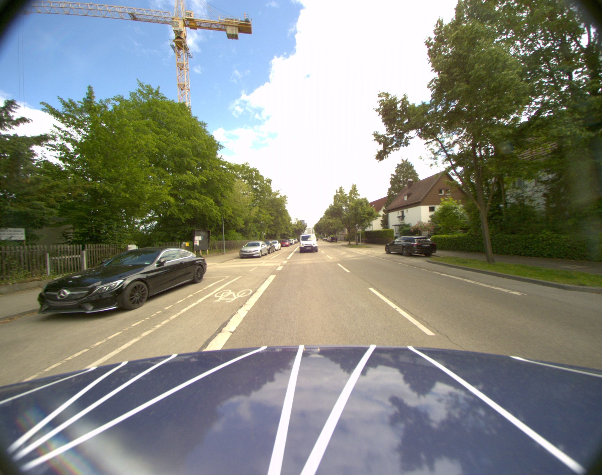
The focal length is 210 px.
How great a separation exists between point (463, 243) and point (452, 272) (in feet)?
28.3

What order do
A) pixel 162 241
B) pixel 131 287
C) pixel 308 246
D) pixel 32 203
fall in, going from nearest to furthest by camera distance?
pixel 131 287 < pixel 32 203 < pixel 162 241 < pixel 308 246

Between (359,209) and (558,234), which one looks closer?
(558,234)

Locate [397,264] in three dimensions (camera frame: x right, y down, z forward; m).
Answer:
(5.35, 1.35, 11.80)

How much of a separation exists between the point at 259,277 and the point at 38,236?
9444 millimetres

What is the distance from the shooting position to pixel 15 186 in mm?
6135

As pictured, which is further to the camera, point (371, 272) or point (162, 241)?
point (162, 241)

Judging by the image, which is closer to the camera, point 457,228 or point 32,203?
point 32,203

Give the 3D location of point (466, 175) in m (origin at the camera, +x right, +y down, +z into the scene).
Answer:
(8.93, -3.48, 11.49)

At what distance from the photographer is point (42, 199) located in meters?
6.77

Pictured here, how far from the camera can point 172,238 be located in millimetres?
16270

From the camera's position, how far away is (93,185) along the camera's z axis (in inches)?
377

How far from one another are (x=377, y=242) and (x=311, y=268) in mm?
26093

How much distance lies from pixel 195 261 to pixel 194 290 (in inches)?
44.2

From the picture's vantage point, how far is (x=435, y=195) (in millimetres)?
31927

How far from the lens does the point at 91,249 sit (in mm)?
9140

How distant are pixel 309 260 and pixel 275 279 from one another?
22.0 feet

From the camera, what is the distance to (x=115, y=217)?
956 centimetres

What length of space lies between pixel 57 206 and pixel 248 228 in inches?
968

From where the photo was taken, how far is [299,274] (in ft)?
31.6

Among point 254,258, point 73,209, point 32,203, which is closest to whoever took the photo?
point 32,203

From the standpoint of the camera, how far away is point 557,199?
465 inches

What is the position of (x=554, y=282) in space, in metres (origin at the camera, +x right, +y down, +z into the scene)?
(7.55, 1.27, 6.33)
